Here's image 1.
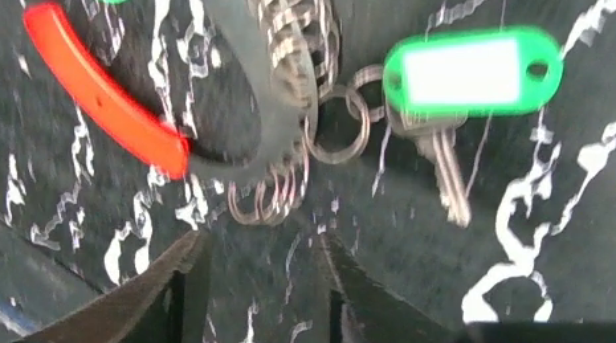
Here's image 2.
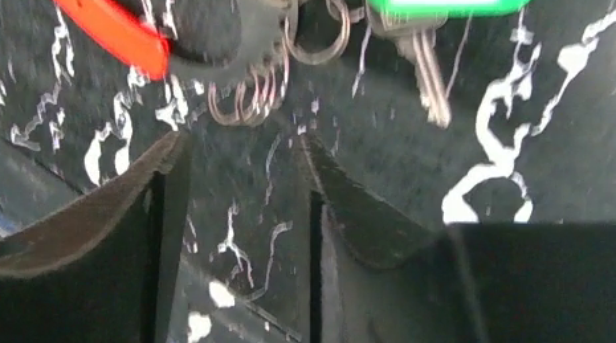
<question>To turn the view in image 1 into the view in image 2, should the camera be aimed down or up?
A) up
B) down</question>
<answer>B) down</answer>
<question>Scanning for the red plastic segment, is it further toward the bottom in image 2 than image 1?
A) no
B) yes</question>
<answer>A) no</answer>
